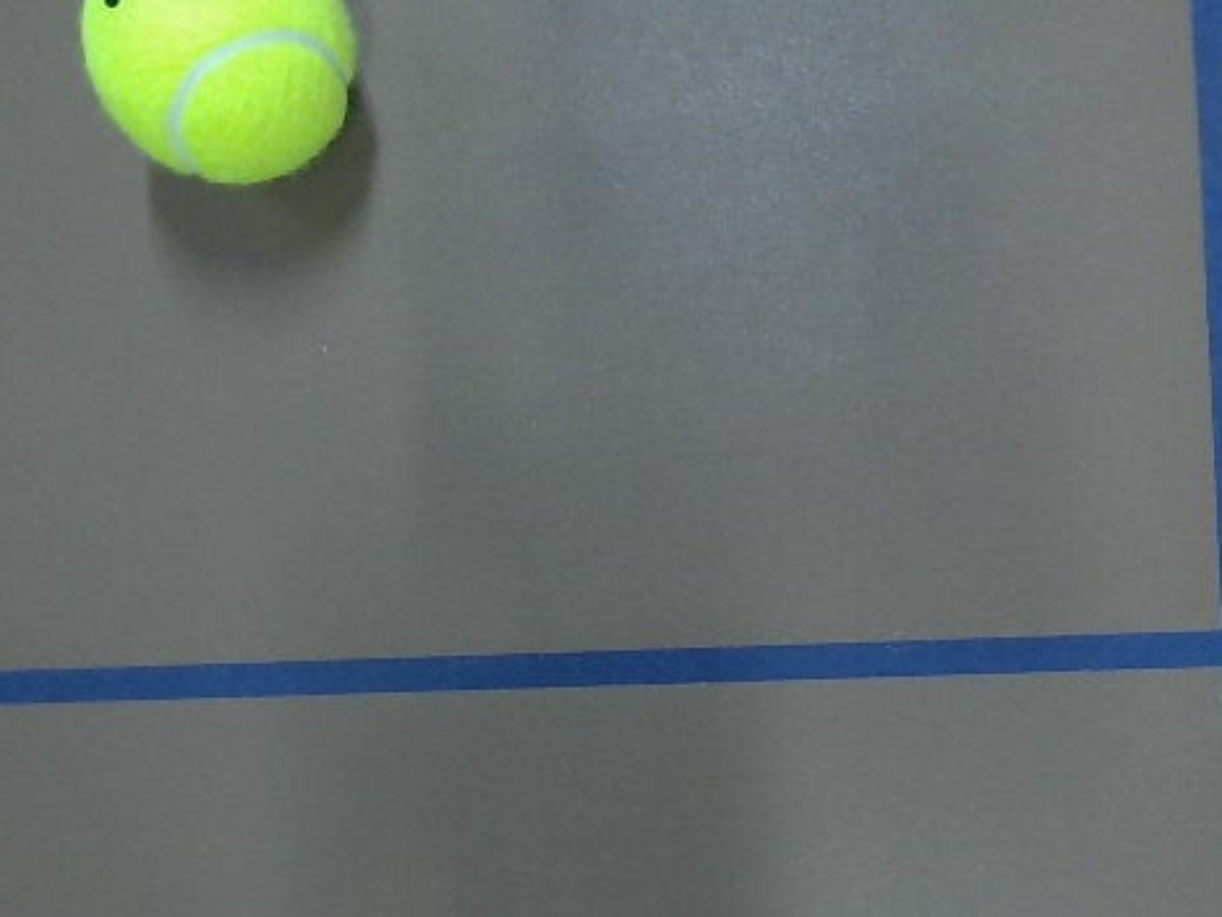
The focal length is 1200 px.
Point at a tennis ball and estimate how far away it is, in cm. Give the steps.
Location: (220, 71)
Opposite edges: (92, 82), (348, 82)
Apparent size = 348 − 92 = 256 px
Real size ≈ 6.4 cm
Distance = focal length × real size ÷ apparent size = 1200 × 6.4 ÷ 256 = 30.0 cm
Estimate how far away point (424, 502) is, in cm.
35.2
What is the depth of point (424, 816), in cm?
34.8
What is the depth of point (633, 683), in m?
0.345
